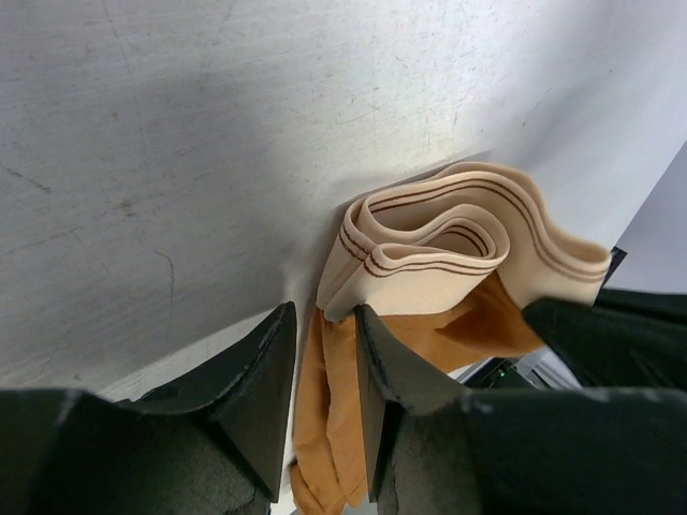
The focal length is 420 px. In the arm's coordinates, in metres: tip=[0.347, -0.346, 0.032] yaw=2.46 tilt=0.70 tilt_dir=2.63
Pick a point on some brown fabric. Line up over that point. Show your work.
Brown fabric: at (485, 326)
Where the gripper would land: (314, 298)
Gap right in the picture ≈ 0.080 m
Gap up in the picture ≈ -0.052 m
Picture right, in the arm's axes = (cos(yaw), sin(yaw)) = (cos(2.46), sin(2.46)) = (-0.777, 0.630)
Picture up, in the arm's axes = (-sin(yaw), cos(yaw)) = (-0.630, -0.777)
Move = gap right × picture right + gap up × picture up = 0.080 × (-0.777, 0.630) + (-0.052) × (-0.630, -0.777) = (-0.029, 0.091) m
Target = tip + move = (0.347, -0.346) + (-0.029, 0.091) = (0.318, -0.255) m
Distance to move = √((-0.029)² + 0.091²) = 0.096 m
Lined up before the move (within 0.02 m)? 0.096 ≥ 0.02, so no
